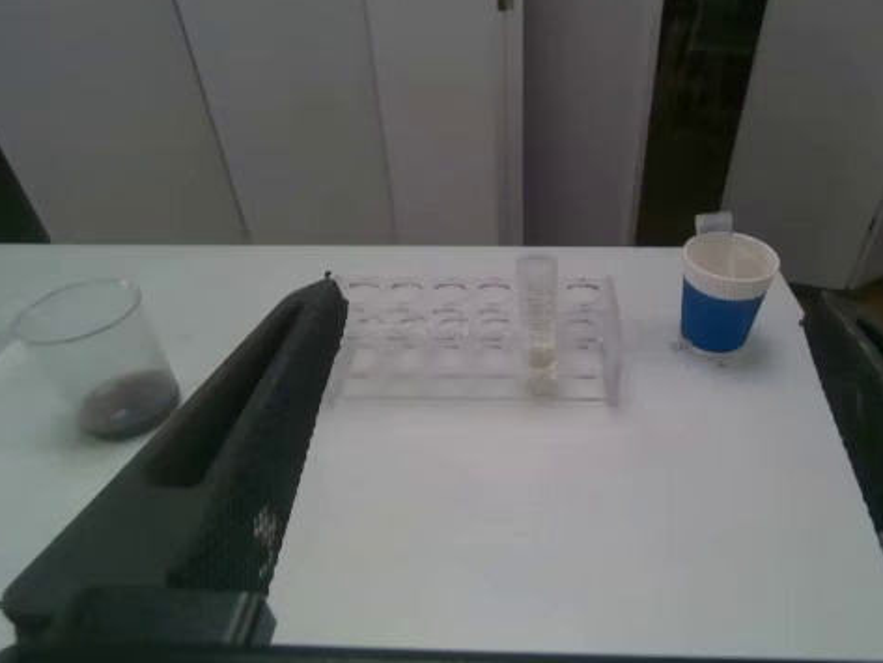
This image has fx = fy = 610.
> the spot where the blue-and-white paper cup at column 728, row 277 is: what camera-relative move (left/right, up/down, forward/back) gets the tall graduated tube at column 534, row 264 there?
A) 169 mm right; 2 mm down; 80 mm forward B) 169 mm left; 2 mm down; 80 mm forward
A
> Quick check: is the blue-and-white paper cup more than 50 mm wide?
A) No B) Yes
B
